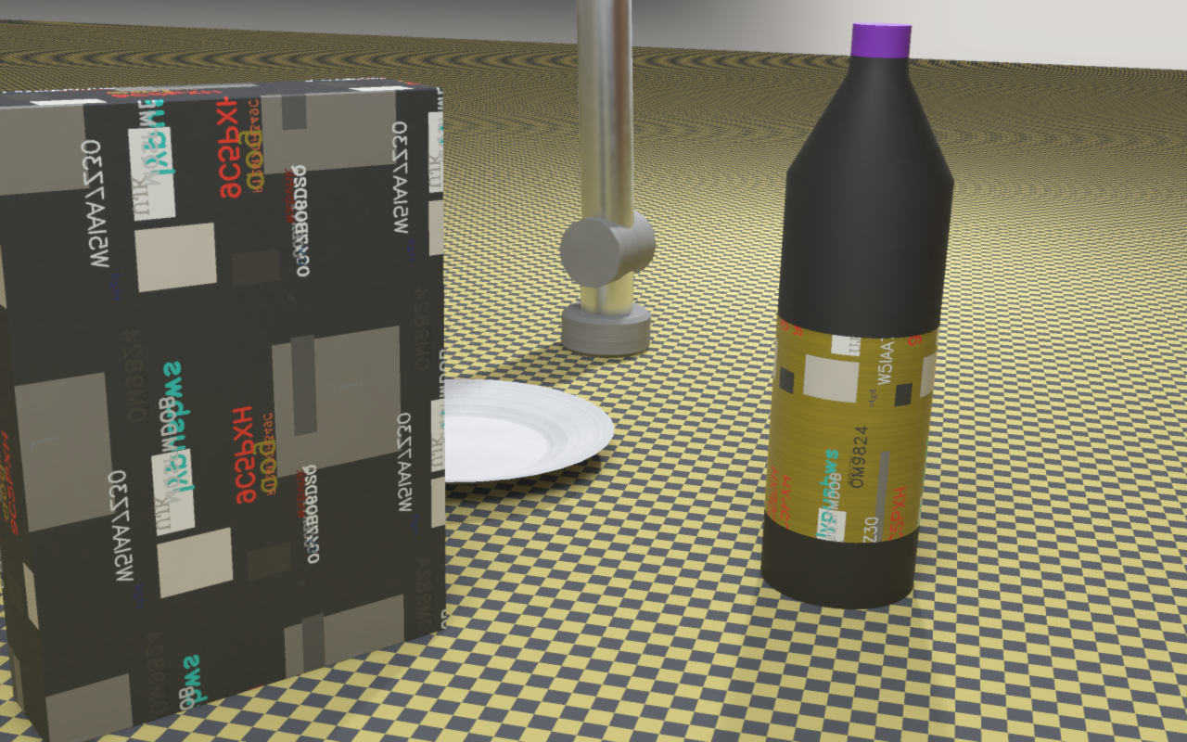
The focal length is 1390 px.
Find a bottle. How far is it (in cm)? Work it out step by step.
Position in the image: (857, 338)
Edges: (831, 608), (884, 23)
Apparent size = √((884 − 831)² + (608 − 23)²) = 587 px
Actual size ≈ 31.3 cm
Depth = focal length × actual size ÷ apparent size = 1390 × 31.3 ÷ 587 = 74.1 cm
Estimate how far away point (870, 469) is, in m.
0.741
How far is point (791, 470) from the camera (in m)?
0.759
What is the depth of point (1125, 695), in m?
0.683
